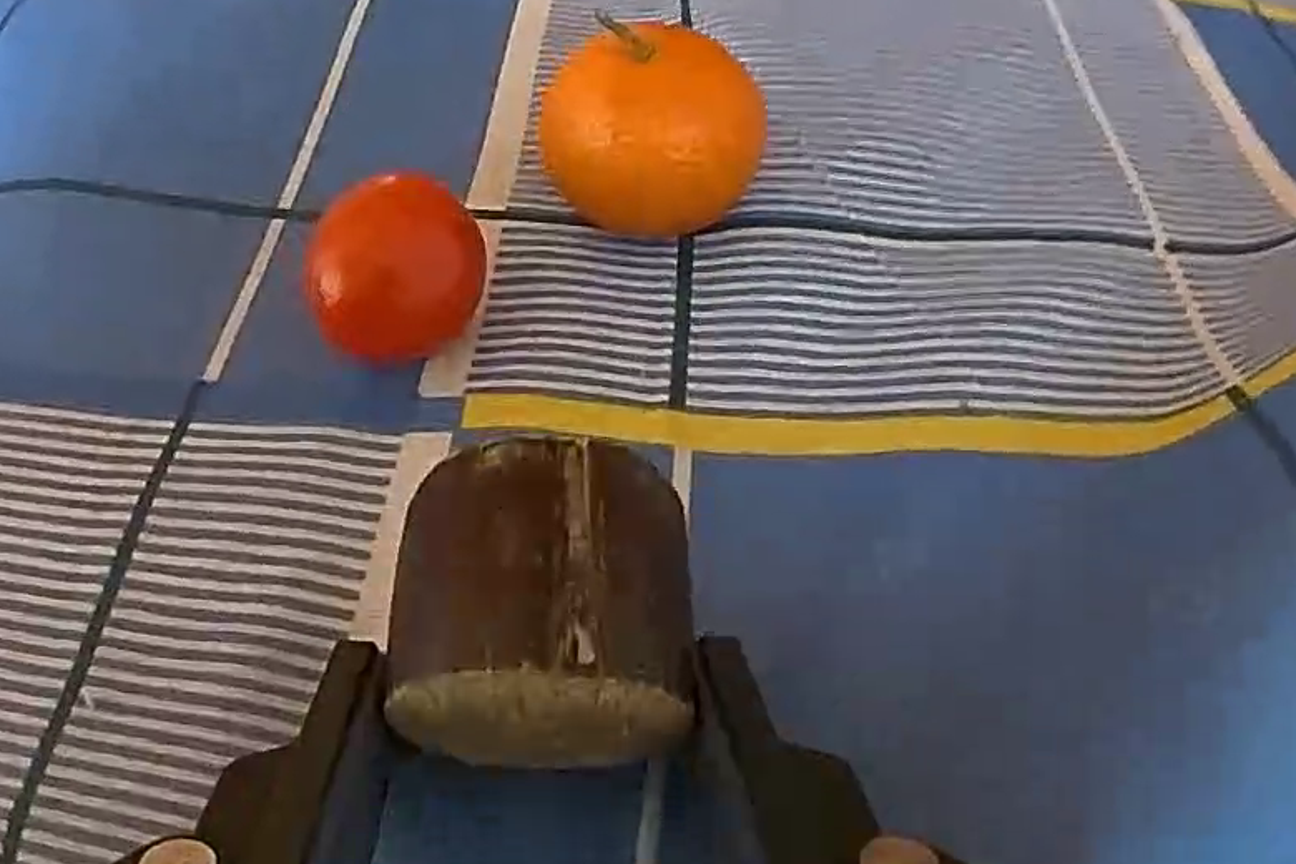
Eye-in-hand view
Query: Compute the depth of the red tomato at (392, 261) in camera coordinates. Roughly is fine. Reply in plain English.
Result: Measured from the camera, the red tomato at (392, 261) is 0.15 meters away.
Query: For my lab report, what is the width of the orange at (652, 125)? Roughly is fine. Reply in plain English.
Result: The span of the orange at (652, 125) from edge to edge is 0.04 meters.
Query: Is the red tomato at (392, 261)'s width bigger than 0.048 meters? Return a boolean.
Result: false
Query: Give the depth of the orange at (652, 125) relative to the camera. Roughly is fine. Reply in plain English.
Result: From the look of it, the orange at (652, 125) is 0.16 meters from the camera.
